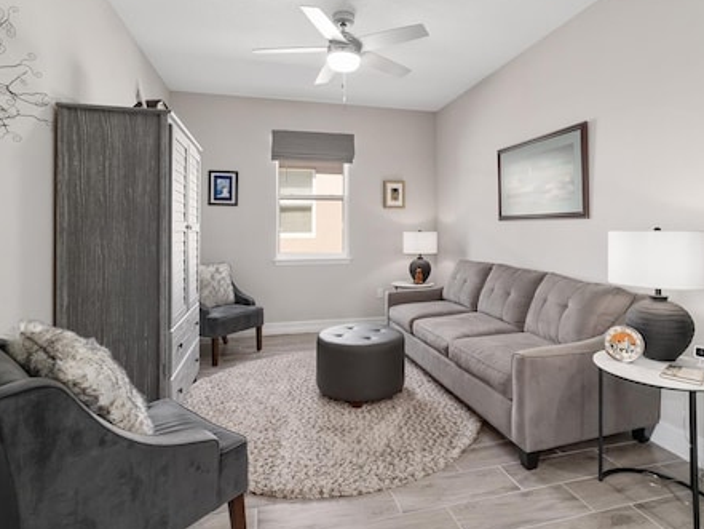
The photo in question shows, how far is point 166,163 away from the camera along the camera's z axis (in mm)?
2269

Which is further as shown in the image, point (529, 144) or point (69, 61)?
point (529, 144)

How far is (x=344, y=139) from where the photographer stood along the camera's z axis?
508 cm

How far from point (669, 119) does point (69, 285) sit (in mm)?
3331

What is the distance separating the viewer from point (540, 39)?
3.31 metres

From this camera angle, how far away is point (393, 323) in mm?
4276

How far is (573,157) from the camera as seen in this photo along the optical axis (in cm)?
303

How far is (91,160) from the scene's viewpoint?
86.5 inches

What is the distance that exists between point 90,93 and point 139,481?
2308 millimetres

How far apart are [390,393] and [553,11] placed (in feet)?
9.55

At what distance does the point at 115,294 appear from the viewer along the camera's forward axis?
2.26 m

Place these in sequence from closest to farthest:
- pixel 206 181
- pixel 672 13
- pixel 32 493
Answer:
pixel 32 493 → pixel 672 13 → pixel 206 181

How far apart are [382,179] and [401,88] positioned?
45.4 inches

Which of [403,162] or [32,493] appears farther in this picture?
[403,162]

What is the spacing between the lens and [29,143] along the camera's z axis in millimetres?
1983

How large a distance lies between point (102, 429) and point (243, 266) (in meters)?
3.74

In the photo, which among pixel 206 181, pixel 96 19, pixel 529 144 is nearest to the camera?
pixel 96 19

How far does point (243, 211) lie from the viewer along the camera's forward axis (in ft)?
16.2

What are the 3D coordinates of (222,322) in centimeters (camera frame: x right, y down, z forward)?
(-116, 50, 395)

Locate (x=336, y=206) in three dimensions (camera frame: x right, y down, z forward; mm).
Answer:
(-187, -726, 5289)

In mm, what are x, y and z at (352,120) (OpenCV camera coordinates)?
(9, -1762, 5129)

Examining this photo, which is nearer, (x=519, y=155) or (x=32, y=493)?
(x=32, y=493)

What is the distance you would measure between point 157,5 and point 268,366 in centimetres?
291
